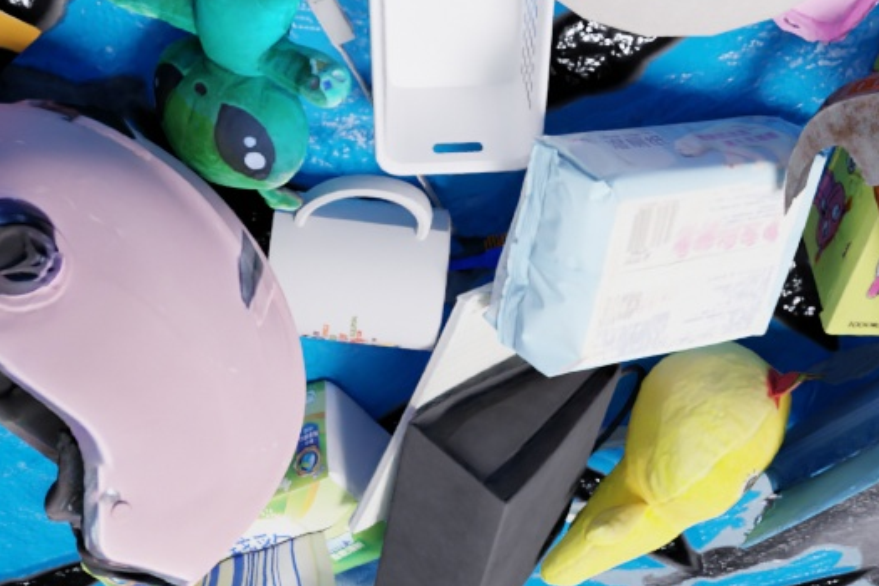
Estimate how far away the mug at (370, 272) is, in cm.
79.7
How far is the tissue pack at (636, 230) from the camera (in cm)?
77.6
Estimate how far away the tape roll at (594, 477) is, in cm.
104.3
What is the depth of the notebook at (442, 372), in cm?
88.3
